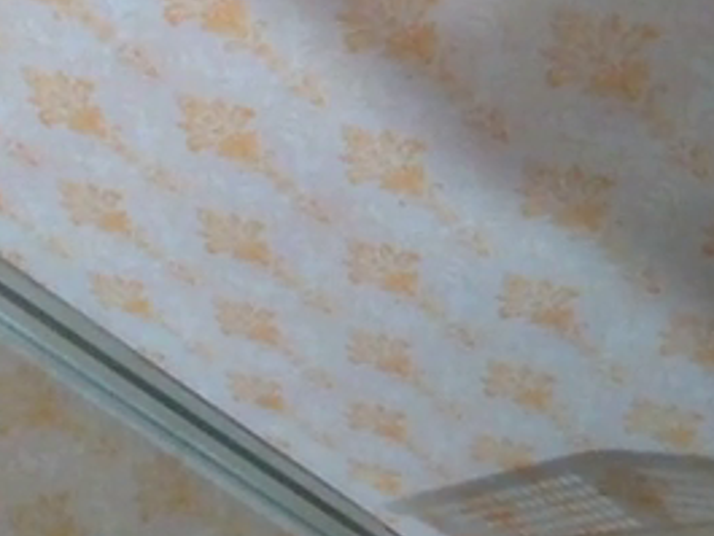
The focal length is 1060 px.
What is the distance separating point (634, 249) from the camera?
20.45 inches

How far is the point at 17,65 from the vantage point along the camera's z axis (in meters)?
0.59

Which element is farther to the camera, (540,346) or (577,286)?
(540,346)

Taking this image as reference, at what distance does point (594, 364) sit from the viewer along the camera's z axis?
0.61m

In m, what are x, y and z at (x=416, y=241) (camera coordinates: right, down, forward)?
(0.034, -0.015, 0.585)

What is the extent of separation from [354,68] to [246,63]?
0.191ft

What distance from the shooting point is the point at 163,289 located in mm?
732

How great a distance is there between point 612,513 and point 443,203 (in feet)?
1.05

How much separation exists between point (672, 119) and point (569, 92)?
0.153ft

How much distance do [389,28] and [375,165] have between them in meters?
0.10

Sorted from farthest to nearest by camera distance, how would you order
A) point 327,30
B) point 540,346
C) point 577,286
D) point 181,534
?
point 181,534
point 540,346
point 577,286
point 327,30

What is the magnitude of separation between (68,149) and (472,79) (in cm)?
27.4

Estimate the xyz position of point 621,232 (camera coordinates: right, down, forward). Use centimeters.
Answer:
(13.2, -1.7, 51.5)

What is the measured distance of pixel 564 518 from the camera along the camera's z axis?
783mm

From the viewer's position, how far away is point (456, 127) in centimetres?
50.2

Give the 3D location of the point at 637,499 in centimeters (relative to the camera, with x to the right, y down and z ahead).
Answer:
(19.5, 16.2, 72.0)

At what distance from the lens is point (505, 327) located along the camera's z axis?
617mm

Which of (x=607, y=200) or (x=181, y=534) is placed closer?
(x=607, y=200)

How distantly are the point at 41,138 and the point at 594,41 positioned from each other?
35.1 cm

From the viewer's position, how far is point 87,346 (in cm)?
80.4

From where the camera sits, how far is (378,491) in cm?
86.9

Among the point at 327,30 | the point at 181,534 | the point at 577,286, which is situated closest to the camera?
the point at 327,30
